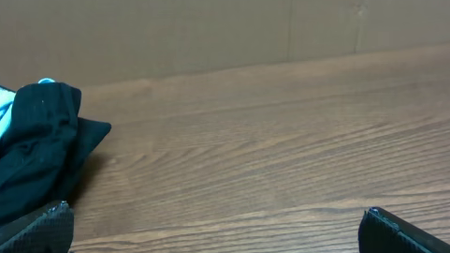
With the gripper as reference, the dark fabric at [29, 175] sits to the left.
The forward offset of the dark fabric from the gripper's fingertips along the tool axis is 12.5 cm.
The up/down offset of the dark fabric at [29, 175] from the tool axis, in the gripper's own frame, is 8.2 cm down.
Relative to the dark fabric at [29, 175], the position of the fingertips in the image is lower.
